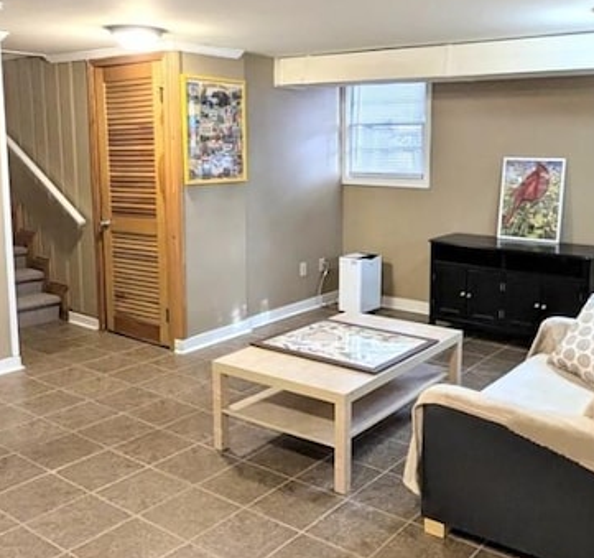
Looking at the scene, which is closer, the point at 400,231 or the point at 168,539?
the point at 168,539

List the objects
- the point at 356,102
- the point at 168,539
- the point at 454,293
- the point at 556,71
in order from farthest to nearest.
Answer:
the point at 356,102 → the point at 454,293 → the point at 556,71 → the point at 168,539

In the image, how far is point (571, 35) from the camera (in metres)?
4.69

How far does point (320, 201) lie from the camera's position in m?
7.00

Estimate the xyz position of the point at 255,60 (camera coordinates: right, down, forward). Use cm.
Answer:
(-31, -169, 614)

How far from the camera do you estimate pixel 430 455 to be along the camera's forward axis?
2.94 metres

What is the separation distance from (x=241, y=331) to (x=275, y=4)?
292 cm

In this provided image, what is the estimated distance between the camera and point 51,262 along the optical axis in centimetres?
679

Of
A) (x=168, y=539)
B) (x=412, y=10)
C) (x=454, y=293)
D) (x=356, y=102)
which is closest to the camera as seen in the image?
(x=168, y=539)

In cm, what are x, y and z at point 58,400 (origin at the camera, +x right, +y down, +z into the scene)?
(-146, 75, 467)

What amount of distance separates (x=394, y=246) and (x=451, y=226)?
24.6 inches

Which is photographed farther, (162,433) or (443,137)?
(443,137)

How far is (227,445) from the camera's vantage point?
3931mm

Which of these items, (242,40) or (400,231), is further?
(400,231)

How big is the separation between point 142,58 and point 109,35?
63 cm

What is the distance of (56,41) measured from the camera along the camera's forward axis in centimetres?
551

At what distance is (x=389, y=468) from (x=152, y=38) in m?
2.98

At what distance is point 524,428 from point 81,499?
199 cm

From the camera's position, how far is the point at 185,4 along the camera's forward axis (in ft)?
13.1

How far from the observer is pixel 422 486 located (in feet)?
9.78

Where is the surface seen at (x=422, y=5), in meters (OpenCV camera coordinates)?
(0.63, -1.36, 3.94)

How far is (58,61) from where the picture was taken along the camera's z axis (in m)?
6.34

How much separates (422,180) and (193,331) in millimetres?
2431
